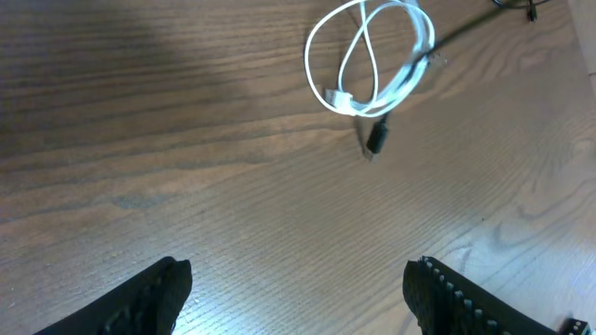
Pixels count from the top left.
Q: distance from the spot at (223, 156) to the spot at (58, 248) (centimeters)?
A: 11.4
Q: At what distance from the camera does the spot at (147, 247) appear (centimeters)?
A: 19.7
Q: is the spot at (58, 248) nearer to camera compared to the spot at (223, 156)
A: yep
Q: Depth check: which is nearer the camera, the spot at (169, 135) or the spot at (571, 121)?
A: spot at (169, 135)
